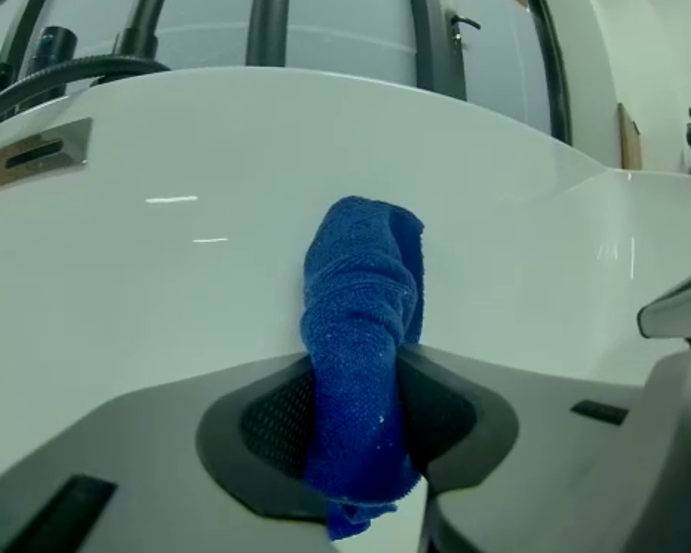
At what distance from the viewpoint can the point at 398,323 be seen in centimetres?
10.1

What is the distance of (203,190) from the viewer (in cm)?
8.6

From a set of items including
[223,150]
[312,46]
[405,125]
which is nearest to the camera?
[223,150]

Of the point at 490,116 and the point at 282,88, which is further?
the point at 490,116

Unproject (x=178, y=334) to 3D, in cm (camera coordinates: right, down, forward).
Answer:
(-7.8, 2.9, 9.2)

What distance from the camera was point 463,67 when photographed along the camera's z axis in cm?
51.4

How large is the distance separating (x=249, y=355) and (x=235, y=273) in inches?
1.56

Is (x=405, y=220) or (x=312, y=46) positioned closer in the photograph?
(x=405, y=220)

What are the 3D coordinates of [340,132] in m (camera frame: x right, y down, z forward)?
(-0.003, -0.072, 0.097)

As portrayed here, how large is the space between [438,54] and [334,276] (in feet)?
2.717

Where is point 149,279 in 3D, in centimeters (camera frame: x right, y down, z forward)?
(-9.0, 0.4, 8.4)

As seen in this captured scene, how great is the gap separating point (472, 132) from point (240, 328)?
7.14 inches

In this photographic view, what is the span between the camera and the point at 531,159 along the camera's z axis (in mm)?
139

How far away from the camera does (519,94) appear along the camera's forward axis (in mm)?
607

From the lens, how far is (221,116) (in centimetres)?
8.1

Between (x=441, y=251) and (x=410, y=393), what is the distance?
3.06 inches

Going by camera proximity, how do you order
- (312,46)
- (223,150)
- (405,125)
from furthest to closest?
(312,46) > (405,125) > (223,150)

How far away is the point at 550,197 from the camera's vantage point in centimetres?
15.2

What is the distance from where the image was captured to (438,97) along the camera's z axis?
10.8cm

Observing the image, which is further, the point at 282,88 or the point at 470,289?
the point at 470,289

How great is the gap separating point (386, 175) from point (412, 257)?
0.045 metres

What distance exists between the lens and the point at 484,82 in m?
0.556

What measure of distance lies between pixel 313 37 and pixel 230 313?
76.4 cm
